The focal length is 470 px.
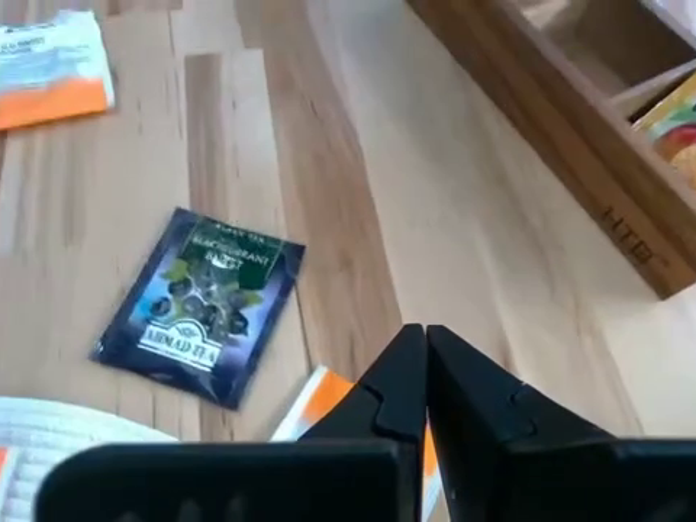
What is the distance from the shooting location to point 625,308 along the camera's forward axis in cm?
20.7

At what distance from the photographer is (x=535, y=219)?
228 mm

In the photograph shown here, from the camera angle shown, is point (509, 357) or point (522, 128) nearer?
point (509, 357)

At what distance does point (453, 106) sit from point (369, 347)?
145mm

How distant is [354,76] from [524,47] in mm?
95

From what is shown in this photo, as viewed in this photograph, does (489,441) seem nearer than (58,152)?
Yes

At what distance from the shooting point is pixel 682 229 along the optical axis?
184 millimetres

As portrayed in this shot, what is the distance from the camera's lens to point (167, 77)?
0.881 feet

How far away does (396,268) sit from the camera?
21.7cm

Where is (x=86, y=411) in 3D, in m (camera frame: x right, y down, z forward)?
(-0.101, 0.058, 0.191)

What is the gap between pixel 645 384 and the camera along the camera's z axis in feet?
0.627

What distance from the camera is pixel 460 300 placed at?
0.210 metres

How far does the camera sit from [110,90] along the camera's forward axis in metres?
0.261

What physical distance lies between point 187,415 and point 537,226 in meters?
0.178

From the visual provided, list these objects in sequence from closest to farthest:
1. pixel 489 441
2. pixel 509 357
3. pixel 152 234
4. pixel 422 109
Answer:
1. pixel 489 441
2. pixel 509 357
3. pixel 152 234
4. pixel 422 109

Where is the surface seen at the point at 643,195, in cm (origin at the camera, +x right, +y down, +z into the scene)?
(12.8, -2.9, 19.3)

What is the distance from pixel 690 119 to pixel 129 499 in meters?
0.252

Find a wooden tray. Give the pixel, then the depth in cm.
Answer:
(611,131), 19.4 cm
